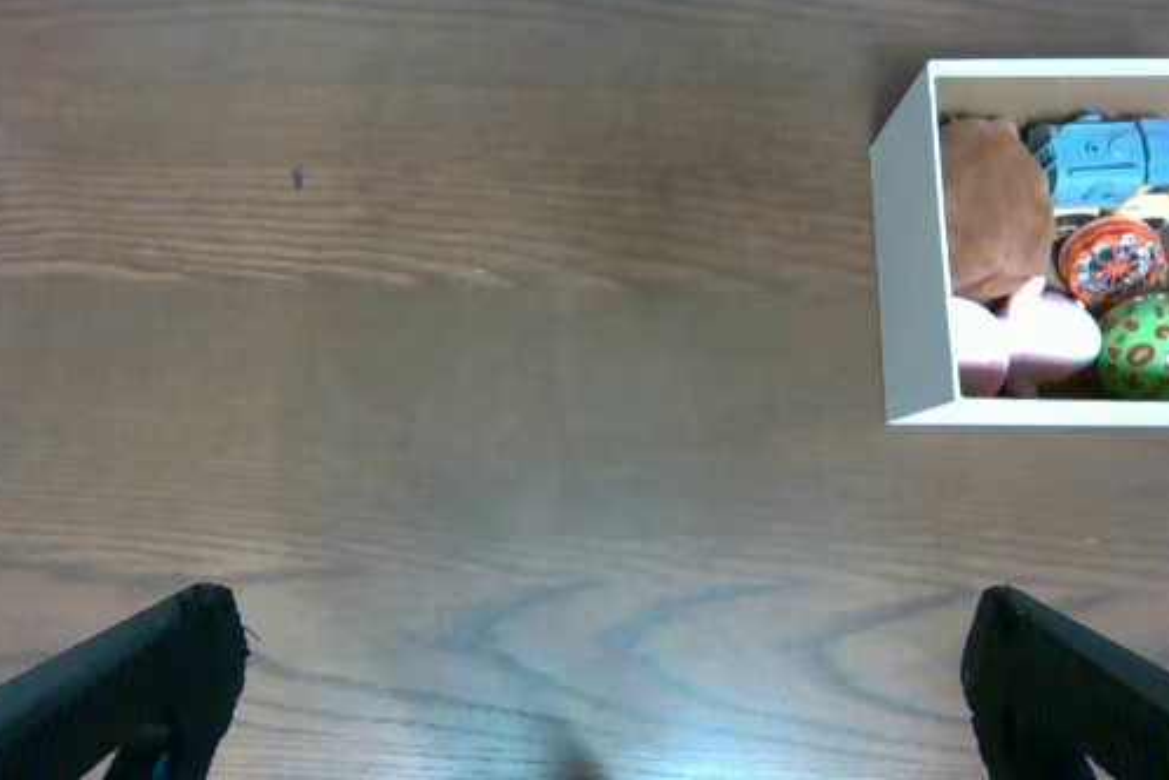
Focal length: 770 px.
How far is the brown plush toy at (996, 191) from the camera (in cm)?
42.9
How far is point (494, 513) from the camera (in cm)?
47.1
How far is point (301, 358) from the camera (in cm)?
49.4
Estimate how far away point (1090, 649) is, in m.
0.073
